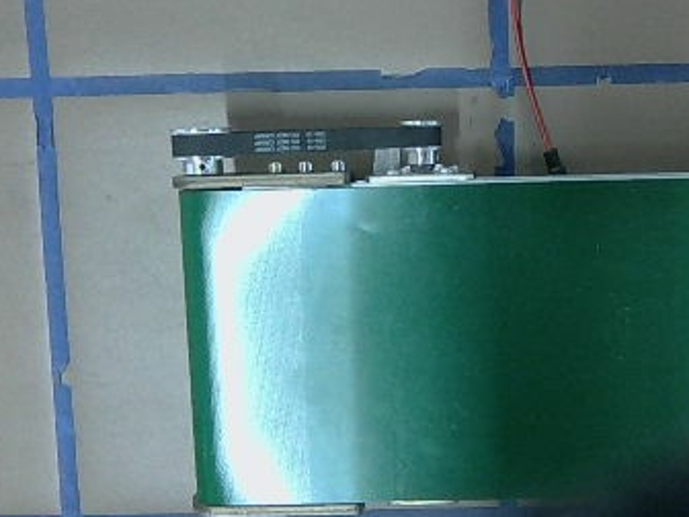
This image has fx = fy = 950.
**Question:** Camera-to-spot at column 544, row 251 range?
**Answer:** The z-distance from the camera to the spot at column 544, row 251 is 0.426 m.

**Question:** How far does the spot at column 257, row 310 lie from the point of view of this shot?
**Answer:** The camera sees the spot at column 257, row 310 at a depth of 0.446 m.

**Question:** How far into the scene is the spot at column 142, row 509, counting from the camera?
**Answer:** The camera's distance to the spot at column 142, row 509 comes out to 0.545 m.

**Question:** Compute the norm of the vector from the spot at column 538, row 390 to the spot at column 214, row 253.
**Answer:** Taking depth into account, the spot at column 538, row 390 and the spot at column 214, row 253 are 0.162 m apart.

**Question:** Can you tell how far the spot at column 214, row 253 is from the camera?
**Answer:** The camera sees the spot at column 214, row 253 at a depth of 0.443 m.

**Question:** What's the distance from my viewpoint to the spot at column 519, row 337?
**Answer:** In this image, the depth of the spot at column 519, row 337 is roughly 0.435 m.

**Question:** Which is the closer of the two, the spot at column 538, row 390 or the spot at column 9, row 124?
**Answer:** Between the spot at column 538, row 390 and the spot at column 9, row 124, the one closer to the camera is the spot at column 538, row 390.

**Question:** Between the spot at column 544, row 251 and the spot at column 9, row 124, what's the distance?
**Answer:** A straight line from the spot at column 544, row 251 to the spot at column 9, row 124 would be 0.288 m long.

